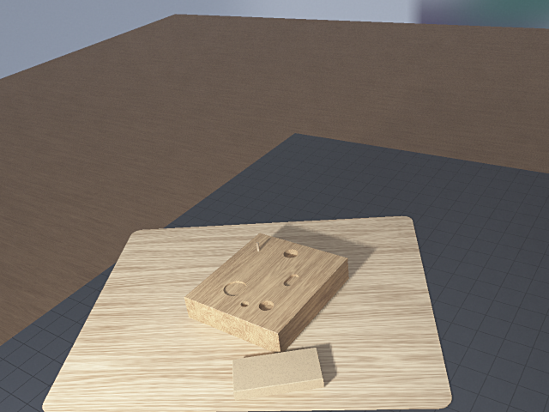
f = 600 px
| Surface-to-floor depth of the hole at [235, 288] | 0.3 centimeters |
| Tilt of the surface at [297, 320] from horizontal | 89 deg |
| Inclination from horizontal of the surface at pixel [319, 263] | 0 deg |
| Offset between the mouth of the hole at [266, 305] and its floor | 0.7 centimeters |
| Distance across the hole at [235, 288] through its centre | 3.6 centimeters |
